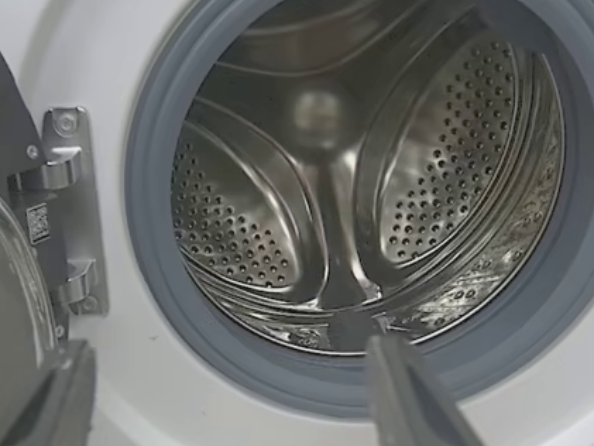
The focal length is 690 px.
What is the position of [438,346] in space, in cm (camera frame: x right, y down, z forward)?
(10.8, 9.7, 53.9)

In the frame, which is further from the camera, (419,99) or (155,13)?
(419,99)

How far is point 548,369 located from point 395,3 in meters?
0.446

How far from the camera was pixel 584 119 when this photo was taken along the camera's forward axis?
18.82 inches

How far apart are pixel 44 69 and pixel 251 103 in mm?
403

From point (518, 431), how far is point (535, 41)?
0.283 meters

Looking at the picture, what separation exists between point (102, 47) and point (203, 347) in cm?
21.5

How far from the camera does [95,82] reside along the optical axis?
44.3cm

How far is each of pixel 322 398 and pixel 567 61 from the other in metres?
0.282

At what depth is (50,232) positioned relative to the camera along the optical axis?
1.346 ft

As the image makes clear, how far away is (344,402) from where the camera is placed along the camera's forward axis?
0.519 m

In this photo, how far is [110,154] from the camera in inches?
17.91

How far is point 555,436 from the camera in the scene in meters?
0.535

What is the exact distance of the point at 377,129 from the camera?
0.850 m

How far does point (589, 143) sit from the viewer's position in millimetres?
483

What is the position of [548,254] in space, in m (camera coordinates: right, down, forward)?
(0.182, 0.025, 0.522)

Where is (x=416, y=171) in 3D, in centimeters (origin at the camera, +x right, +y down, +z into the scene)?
(14.1, -5.9, 86.6)

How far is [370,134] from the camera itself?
0.851 metres

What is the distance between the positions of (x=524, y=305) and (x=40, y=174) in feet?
1.153
